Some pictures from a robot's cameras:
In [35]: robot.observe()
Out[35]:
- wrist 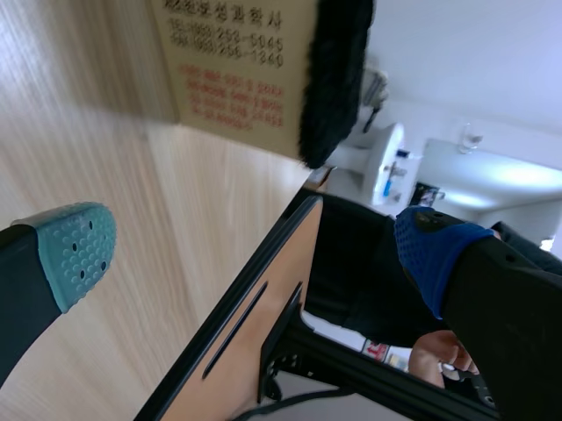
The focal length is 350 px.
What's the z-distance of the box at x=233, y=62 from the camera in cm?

18.9 centimetres.

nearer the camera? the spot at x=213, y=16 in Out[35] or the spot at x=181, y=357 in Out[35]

The spot at x=213, y=16 in Out[35].

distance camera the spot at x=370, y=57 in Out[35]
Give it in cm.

212.5 centimetres.

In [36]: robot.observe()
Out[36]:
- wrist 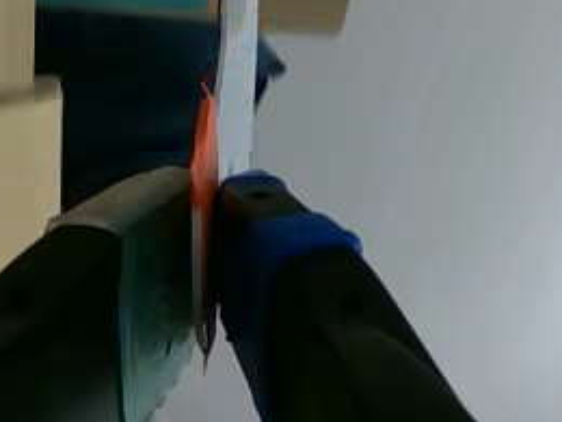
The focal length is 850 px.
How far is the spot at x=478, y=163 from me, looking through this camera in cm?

144.4 centimetres.

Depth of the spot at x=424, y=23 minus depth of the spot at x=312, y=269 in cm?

111.4 centimetres.

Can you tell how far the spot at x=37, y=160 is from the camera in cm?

24.1 centimetres.

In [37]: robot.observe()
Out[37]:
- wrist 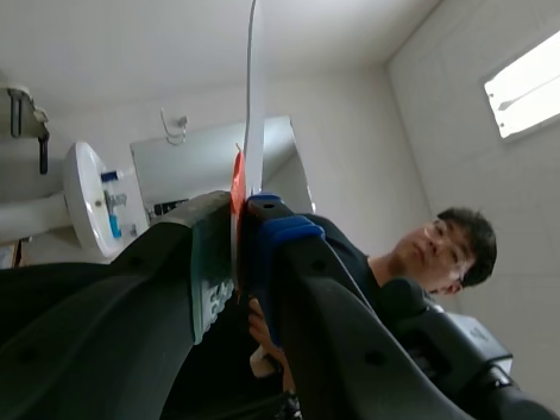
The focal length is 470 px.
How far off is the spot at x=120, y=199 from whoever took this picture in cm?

261.9 centimetres.

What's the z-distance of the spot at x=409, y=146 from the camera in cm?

286.1 centimetres.

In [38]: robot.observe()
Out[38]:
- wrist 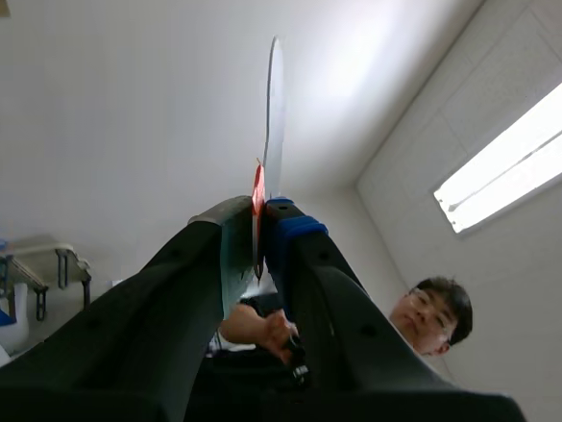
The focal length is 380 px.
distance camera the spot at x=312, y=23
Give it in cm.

127.3 centimetres.

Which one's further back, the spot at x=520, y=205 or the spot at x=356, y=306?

The spot at x=520, y=205.

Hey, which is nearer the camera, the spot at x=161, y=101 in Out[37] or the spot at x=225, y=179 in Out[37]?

The spot at x=161, y=101 in Out[37].

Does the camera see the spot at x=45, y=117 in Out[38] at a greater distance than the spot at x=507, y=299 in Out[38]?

Nope.

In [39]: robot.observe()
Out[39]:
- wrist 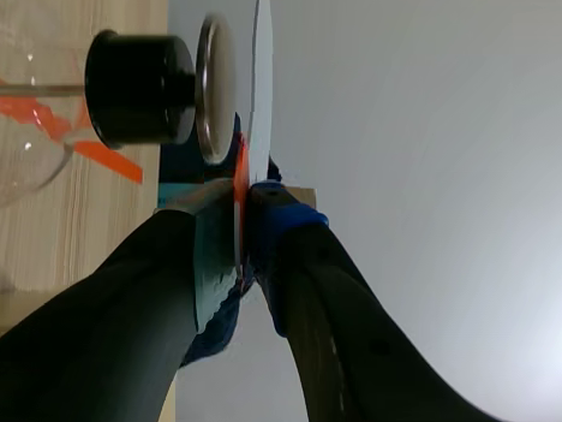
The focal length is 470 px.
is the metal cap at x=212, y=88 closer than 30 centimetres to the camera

Yep.

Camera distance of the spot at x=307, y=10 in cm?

97.0 centimetres.

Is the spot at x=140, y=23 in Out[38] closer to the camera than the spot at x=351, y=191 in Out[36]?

Yep.

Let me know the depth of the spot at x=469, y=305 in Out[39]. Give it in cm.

146.9 centimetres.

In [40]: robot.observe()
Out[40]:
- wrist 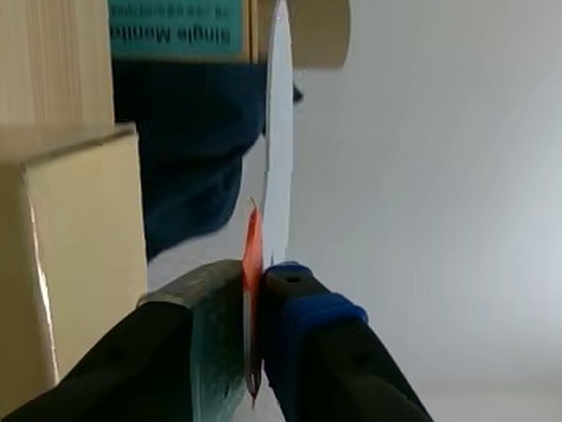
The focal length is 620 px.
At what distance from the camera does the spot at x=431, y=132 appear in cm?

136.0 centimetres.

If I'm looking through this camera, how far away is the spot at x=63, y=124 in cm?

44.6 centimetres.

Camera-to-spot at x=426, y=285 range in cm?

190.3 centimetres.

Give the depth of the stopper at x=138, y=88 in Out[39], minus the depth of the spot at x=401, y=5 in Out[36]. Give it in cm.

-105.0 centimetres.

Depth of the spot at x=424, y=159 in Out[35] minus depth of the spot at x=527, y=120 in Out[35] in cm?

65.8 centimetres.

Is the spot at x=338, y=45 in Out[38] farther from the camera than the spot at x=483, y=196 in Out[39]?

Yep.

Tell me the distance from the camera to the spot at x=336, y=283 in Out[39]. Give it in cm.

8.3 centimetres.

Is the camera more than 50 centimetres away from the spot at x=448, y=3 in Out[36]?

Yep.

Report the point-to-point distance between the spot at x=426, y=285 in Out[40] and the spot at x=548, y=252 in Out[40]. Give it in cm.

38.0 centimetres.

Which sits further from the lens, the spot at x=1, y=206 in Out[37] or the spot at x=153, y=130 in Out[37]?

The spot at x=153, y=130 in Out[37].

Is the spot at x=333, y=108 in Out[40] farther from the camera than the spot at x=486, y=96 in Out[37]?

Nope.

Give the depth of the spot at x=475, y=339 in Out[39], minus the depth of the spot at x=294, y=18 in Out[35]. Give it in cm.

141.6 centimetres.

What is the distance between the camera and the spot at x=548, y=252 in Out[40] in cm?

169.3 centimetres.

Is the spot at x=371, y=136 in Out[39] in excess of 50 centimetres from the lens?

Yep.

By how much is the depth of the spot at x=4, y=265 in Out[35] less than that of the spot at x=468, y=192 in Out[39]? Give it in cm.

113.9 centimetres.

